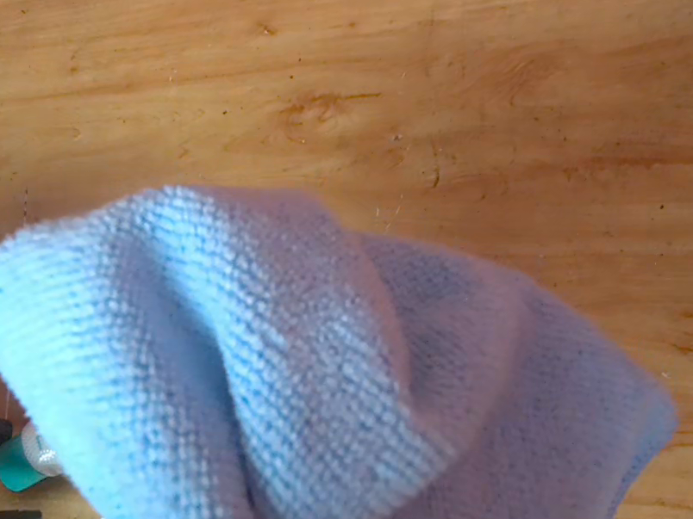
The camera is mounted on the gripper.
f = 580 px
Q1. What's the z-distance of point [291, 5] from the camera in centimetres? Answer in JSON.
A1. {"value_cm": 39.8}

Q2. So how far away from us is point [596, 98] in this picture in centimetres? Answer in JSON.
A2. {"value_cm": 33.2}

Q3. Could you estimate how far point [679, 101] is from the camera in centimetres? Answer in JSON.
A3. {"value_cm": 32.3}

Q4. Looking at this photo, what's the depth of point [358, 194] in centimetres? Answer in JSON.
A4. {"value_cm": 33.9}

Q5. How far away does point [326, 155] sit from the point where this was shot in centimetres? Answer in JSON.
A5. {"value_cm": 35.2}

